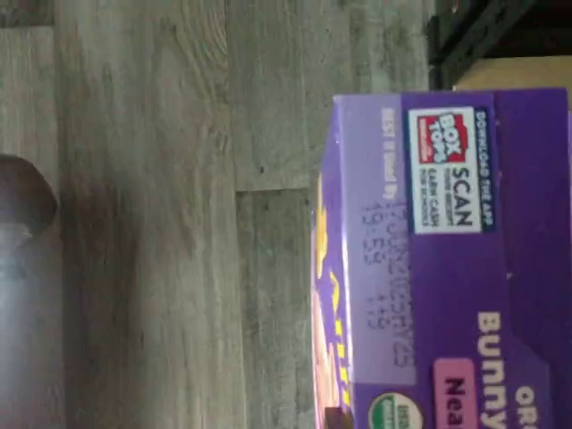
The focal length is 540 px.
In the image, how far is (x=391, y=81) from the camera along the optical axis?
618mm

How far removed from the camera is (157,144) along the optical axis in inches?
24.03

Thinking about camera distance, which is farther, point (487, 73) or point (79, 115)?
point (79, 115)

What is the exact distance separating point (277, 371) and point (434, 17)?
427 mm

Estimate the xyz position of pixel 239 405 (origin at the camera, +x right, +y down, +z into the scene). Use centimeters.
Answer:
(-6.0, 19.8, 59.4)

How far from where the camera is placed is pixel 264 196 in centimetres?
60.8

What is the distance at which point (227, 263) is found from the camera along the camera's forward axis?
1.979ft

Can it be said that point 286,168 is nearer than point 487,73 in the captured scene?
No

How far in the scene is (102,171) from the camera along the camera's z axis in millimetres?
607

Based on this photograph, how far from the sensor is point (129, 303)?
0.599m

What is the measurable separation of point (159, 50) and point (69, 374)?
0.374m

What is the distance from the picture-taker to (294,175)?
0.610m

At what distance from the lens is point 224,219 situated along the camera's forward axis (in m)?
0.606

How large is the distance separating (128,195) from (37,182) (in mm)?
112

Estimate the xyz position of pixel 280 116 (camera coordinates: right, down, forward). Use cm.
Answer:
(-1.5, -12.3, 61.3)

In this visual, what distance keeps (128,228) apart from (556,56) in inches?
19.00

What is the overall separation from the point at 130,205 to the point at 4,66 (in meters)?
0.212

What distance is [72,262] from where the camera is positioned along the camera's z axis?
0.601 m

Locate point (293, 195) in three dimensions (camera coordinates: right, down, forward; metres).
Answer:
(0.000, -0.033, 0.608)

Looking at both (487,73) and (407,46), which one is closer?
(487,73)

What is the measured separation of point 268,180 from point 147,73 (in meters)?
0.183
